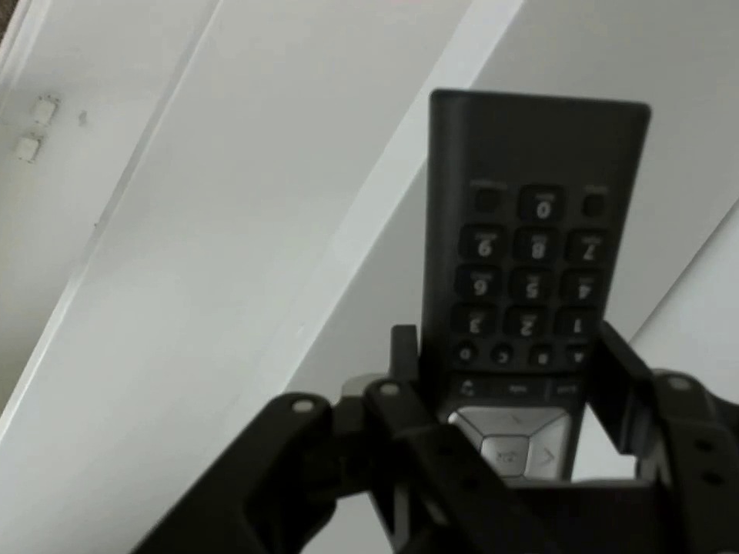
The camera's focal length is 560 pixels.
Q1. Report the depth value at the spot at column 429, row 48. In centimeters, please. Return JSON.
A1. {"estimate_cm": 50.8}

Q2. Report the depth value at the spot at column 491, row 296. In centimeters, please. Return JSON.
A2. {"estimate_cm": 13.2}

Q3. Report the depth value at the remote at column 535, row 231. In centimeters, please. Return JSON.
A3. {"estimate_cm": 12.8}

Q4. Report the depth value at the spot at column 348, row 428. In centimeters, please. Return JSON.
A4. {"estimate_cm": 11.8}

